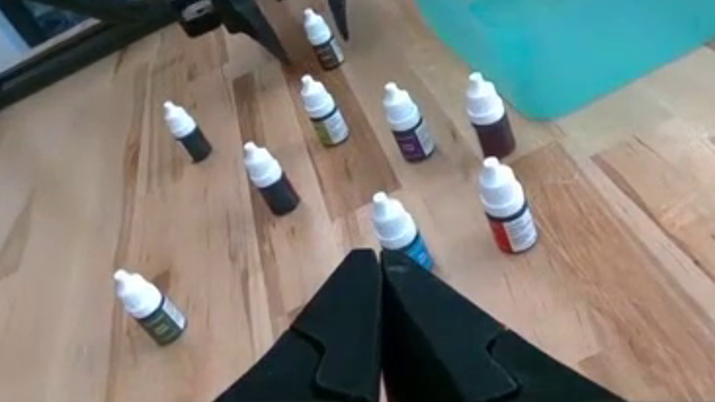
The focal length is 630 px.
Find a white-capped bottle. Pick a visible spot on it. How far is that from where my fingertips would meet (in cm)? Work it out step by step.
Where the fingertips would meet: pixel (384, 273), depth ≈ 10.9 cm
White-capped bottle: pixel (319, 102), depth ≈ 39.5 cm
Ahead = object depth − fingertip depth = 39.5 − 10.9 = 28.6 cm
Right of the fingertips ≈ -1.3 cm
Down from the fingertips ≈ -5.8 cm
Total distance = √(ahead² + right² + down²) = √(28.6² + (-1.3)² + (-5.8)²) = 29.2 cm
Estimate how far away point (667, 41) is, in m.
0.33
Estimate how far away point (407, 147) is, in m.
0.36
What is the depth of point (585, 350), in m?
0.24
